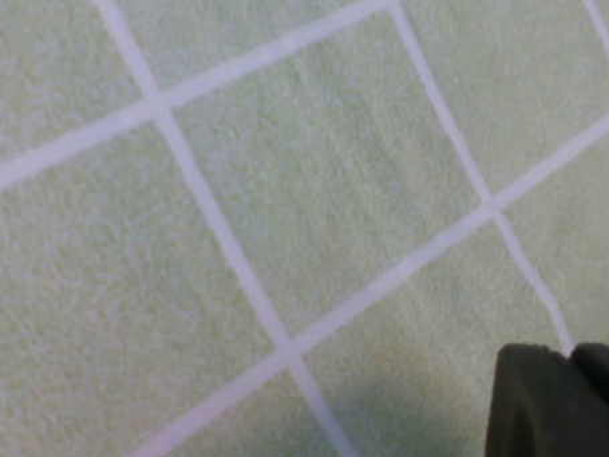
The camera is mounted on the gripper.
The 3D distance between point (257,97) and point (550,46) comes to 6.6 centimeters.
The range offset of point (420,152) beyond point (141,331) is 3.1 centimeters.
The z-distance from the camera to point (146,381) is 10.4 centimeters.
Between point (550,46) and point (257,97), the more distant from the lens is point (550,46).
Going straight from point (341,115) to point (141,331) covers 4.7 centimeters.
